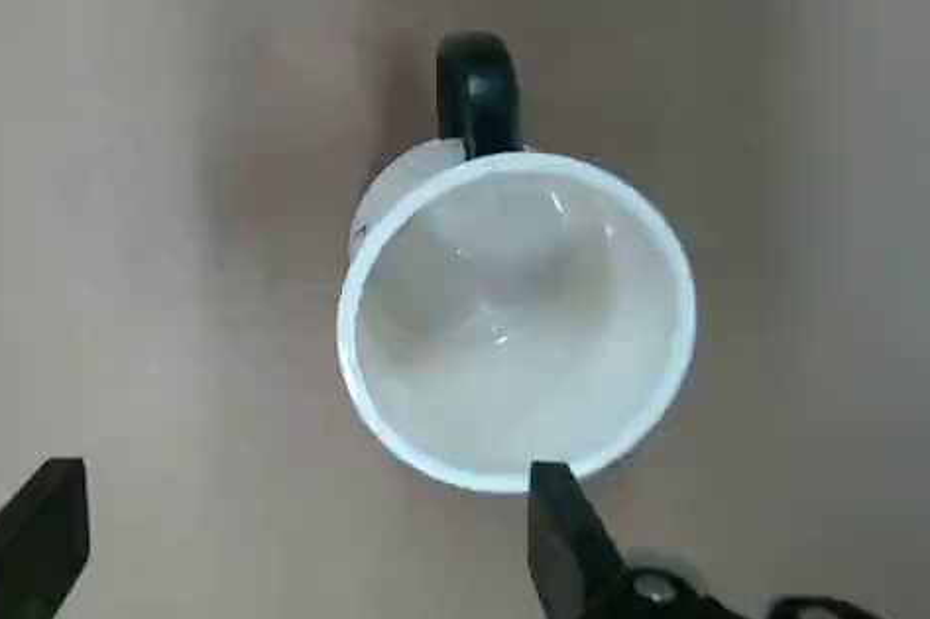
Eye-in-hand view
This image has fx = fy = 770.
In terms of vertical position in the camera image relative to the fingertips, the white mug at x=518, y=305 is further up.
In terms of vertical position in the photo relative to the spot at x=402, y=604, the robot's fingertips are further up.
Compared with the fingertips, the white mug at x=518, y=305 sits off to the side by 0.07 metres to the right.
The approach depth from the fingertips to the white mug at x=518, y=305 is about 0.13 metres.
